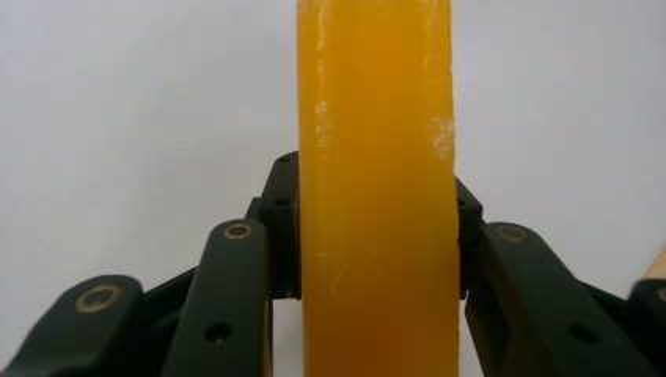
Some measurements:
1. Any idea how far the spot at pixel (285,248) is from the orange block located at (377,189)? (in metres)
0.03 m
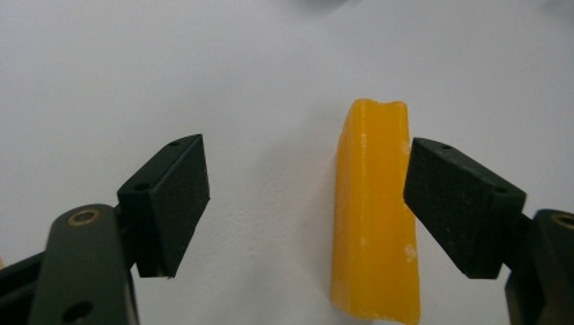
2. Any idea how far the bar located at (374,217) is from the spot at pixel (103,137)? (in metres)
0.20 m
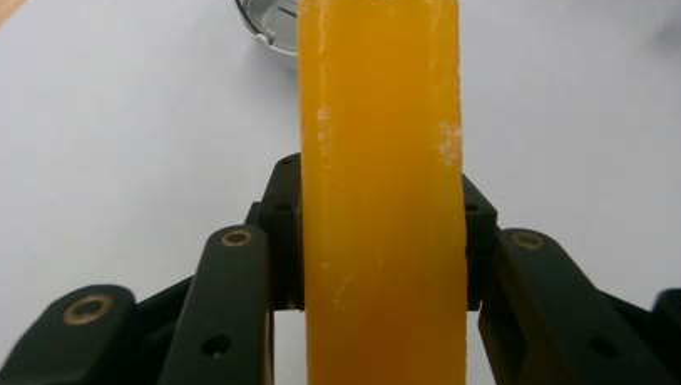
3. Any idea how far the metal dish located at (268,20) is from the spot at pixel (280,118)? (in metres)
0.06 m
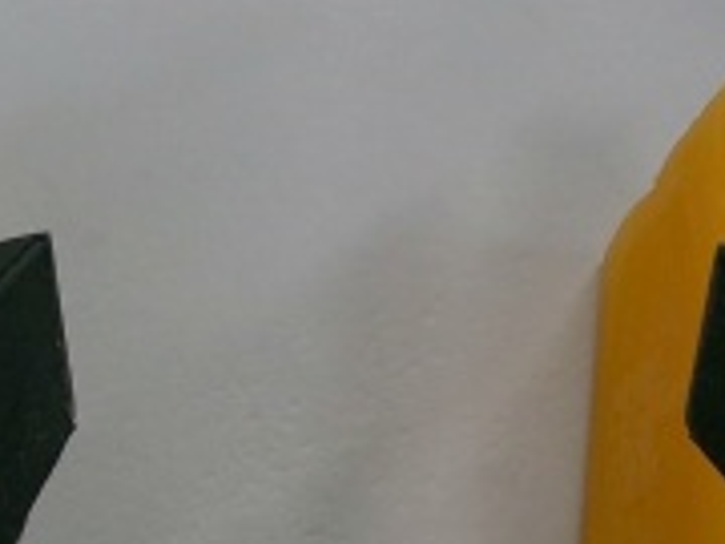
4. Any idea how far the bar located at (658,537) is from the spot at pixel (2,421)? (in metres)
0.10 m
